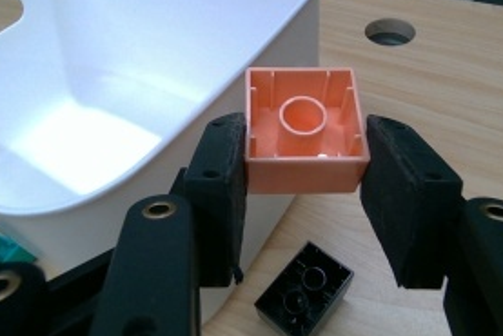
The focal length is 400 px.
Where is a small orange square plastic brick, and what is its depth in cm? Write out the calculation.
Pixel: (313, 138)
Opposite edges: (306, 68), (306, 191)
Apparent size = 191 - 68 = 123 px
True size ≈ 3.5 cm
Distance from the camera = focal length * true size / apparent size = 400 * 3.5 / 123 = 11.4 cm
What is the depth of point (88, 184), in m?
0.299
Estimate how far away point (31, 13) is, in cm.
31.8
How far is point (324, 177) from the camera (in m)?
0.100
